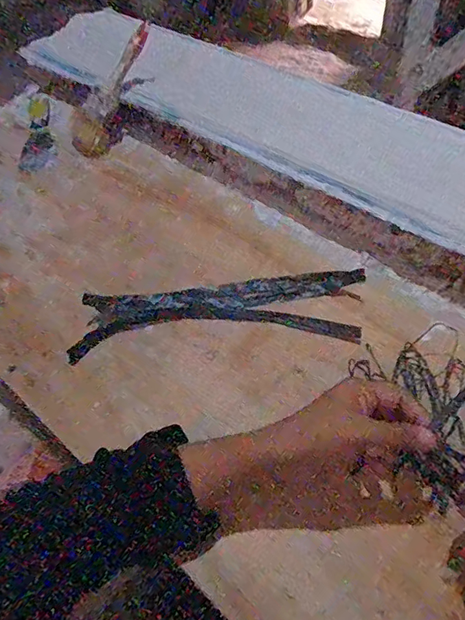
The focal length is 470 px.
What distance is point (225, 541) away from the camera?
37.2cm

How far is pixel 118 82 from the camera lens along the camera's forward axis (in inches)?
25.77

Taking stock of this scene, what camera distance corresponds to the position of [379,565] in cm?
36.2

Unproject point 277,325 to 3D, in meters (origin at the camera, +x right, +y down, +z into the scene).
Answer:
(0.048, 0.017, 0.496)

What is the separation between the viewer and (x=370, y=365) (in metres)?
0.455

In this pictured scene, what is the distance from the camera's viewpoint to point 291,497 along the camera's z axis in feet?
1.266

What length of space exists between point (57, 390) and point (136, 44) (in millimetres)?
483

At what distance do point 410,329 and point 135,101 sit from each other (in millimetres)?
488

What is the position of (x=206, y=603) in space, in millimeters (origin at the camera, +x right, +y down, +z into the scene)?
(-20, 224, 355)

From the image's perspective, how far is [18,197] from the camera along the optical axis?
62.4 cm

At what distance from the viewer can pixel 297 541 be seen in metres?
0.374

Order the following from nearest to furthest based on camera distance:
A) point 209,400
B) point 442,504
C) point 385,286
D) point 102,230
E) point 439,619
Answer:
point 439,619
point 442,504
point 209,400
point 385,286
point 102,230

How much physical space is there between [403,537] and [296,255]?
0.321m

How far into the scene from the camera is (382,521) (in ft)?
1.233

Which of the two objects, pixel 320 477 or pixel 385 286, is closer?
pixel 320 477

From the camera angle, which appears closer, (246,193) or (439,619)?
(439,619)

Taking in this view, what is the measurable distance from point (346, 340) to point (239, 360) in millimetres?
110

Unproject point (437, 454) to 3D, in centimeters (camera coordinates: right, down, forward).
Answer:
(17.6, 12.4, 40.1)

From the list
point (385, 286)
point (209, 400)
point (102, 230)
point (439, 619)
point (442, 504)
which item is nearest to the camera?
point (439, 619)

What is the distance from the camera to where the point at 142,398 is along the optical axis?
0.444 metres

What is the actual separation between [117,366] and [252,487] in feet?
0.575

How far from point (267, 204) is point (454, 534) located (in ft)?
1.332

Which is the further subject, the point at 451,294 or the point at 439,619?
the point at 451,294
